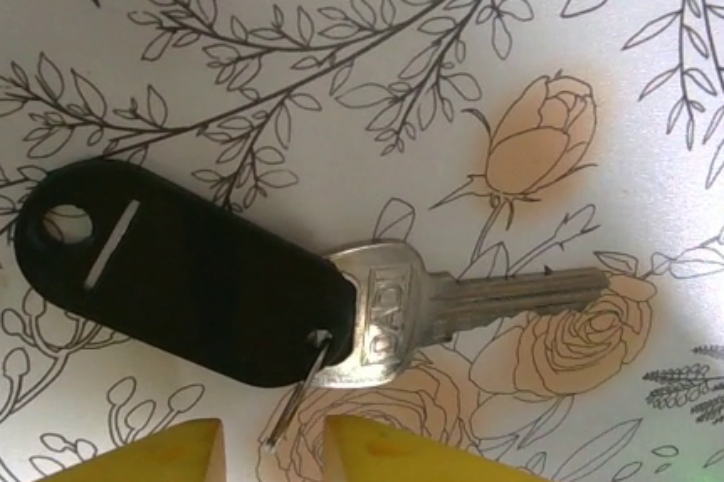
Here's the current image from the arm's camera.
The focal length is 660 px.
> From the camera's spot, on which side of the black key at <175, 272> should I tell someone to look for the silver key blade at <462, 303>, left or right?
Right
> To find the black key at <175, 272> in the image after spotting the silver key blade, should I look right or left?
Left
